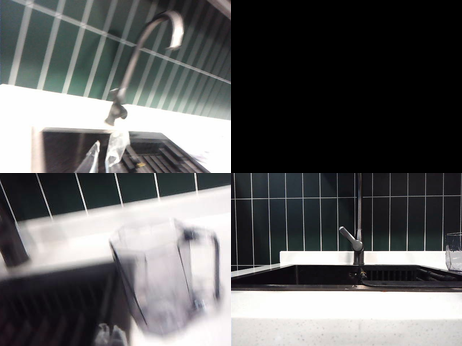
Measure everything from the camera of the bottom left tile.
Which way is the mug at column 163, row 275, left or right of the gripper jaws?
right
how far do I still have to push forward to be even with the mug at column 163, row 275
13.9 cm
